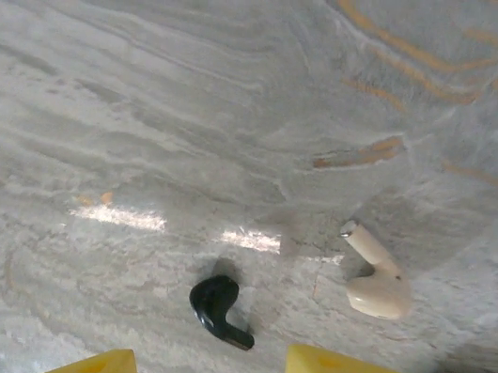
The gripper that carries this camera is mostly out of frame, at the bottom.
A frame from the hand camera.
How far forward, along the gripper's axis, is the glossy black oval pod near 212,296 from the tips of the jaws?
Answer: 28 mm
